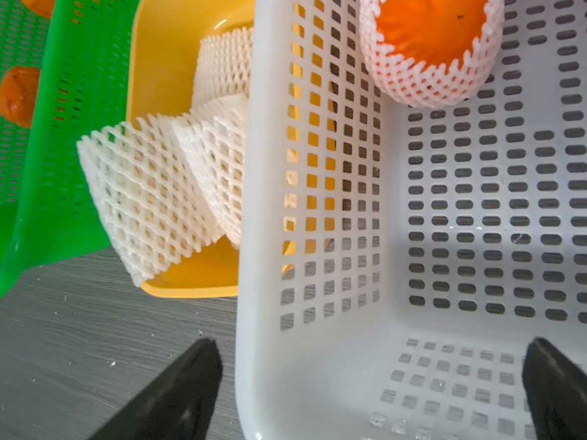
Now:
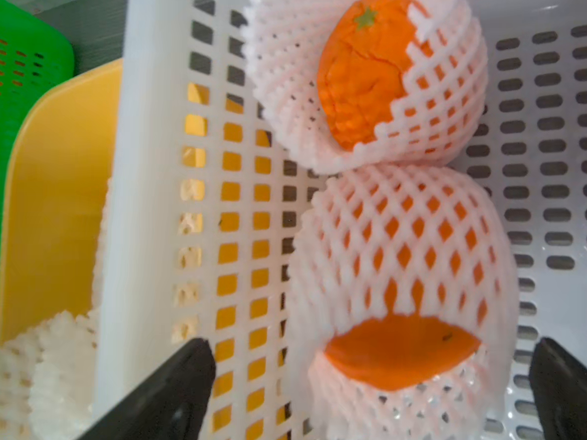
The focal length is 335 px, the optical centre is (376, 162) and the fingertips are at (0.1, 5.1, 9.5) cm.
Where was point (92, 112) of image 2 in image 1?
out of view
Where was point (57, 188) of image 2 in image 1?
[163, 42]
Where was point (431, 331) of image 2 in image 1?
[452, 5]
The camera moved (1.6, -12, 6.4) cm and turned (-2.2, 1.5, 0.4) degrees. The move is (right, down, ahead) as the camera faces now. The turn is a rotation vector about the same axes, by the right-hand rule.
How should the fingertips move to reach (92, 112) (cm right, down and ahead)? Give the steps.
In image 1: out of view, so can't triangulate
Estimated depth ≈ 20.4 cm
Right of the camera = (x − centre x) × depth / focal length = (92 − 376) × 20.4 / 335 = -17.3 cm
Down from the camera = (y − centre y) × depth / focal length = (112 − 162) × 20.4 / 335 = -3.0 cm
Offset = (right, down, depth) − fingertips = (-17.3, -3.0, 20.4) − (0.1, 5.1, 9.5) = (-17.4, -8.1, 10.9) cm
Is that point where the fingertips would close? no
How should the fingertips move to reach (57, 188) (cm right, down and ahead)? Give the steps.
In image 1: (163, 42)
Lens distortion: small, but non-square pixels can throw off triangulation
Estimated depth ≈ 21.7 cm
Right of the camera ≈ -20.7 cm
Down from the camera ≈ 1.5 cm
Offset = (right, down, depth) − fingertips = (-20.7, 1.5, 21.7) − (0.1, 5.1, 9.5) = (-20.8, -3.6, 12.2) cm
Is that point where the fingertips would close? no
